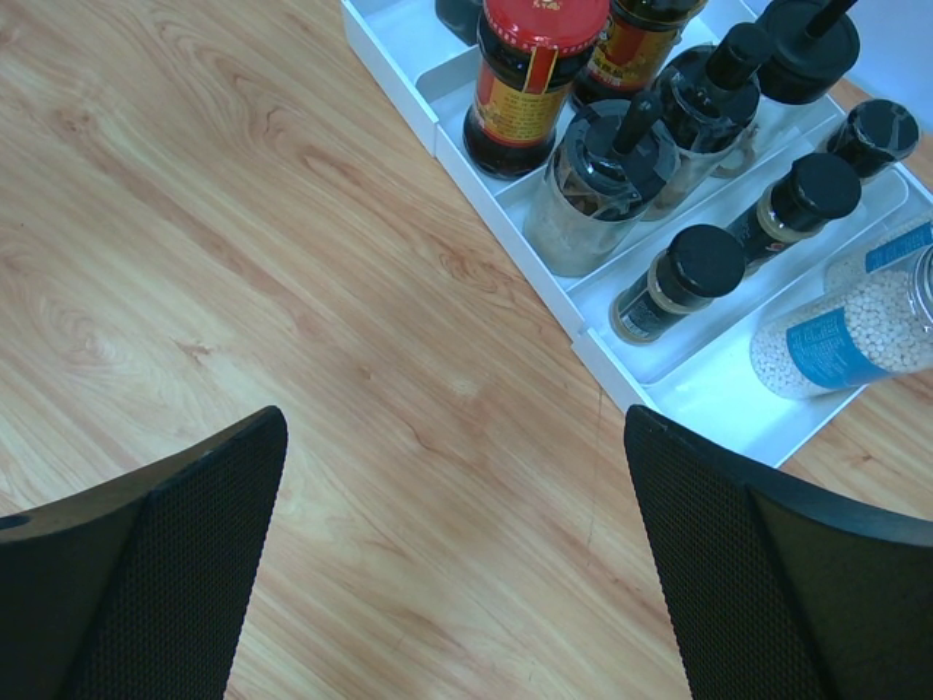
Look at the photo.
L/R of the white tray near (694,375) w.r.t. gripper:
right
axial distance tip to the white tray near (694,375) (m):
0.16
